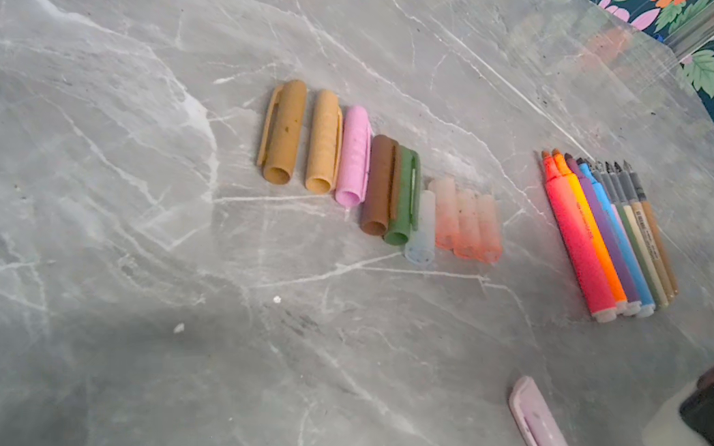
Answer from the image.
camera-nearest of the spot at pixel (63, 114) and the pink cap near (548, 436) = spot at pixel (63, 114)
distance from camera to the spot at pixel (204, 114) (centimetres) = 21.5
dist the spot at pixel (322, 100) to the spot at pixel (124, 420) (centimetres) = 16.2
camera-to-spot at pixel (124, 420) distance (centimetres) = 14.9
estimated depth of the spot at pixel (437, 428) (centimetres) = 20.4
